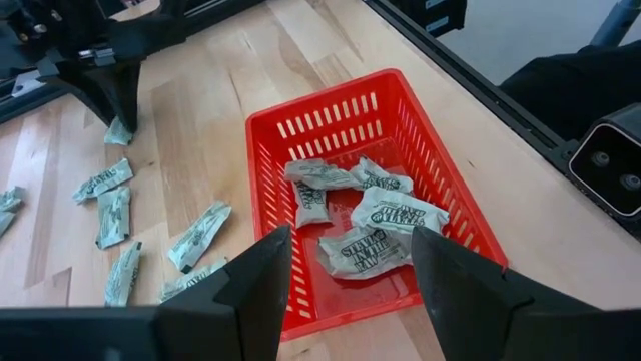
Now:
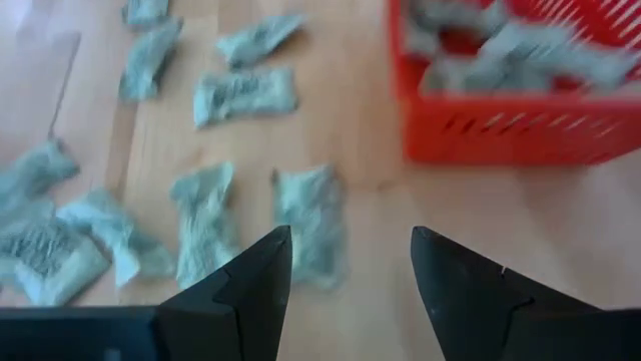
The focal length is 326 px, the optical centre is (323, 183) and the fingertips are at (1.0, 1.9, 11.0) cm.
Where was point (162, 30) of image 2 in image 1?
[129, 248]
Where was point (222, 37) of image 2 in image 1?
[171, 247]
